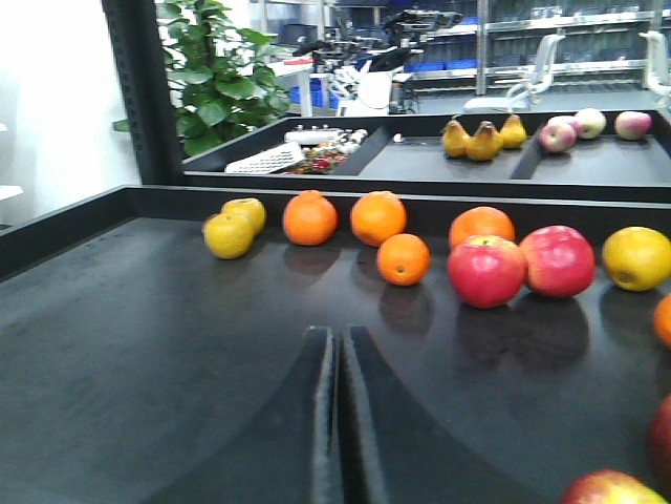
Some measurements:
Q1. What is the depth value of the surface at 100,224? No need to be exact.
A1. The camera is 109 centimetres from the surface at 100,224.

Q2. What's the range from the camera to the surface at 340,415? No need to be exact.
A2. Looks like 11 centimetres.

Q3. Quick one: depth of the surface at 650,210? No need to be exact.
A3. The depth is 79 centimetres.

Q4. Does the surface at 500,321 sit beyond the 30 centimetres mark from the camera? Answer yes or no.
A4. Yes

